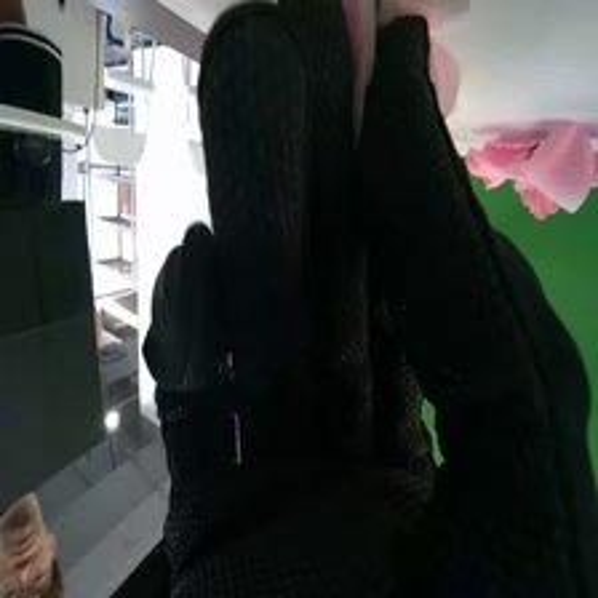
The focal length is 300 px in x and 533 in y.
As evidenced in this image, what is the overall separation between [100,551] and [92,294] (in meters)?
2.325

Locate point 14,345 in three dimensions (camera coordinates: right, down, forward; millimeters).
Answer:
(-619, 59, 645)

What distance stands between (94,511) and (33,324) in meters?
2.604

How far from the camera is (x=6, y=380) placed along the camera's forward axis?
63.8cm

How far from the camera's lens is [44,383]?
2.267ft

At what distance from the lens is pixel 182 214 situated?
8.937 feet

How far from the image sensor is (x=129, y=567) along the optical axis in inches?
92.48

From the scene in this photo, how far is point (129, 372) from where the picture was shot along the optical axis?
12.437 ft

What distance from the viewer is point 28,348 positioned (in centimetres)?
66.3

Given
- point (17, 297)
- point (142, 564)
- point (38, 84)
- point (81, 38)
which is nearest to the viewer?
point (17, 297)

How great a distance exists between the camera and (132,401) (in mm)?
3505

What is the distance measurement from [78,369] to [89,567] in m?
2.221

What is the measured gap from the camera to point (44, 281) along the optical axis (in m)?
0.678

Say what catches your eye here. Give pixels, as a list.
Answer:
- pale pink flower (444, 73)

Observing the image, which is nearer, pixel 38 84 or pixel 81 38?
pixel 38 84

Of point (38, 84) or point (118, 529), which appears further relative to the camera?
point (118, 529)

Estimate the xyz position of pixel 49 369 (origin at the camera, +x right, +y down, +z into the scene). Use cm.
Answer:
(-58.9, 9.6, 69.7)

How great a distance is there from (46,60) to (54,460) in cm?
81.0
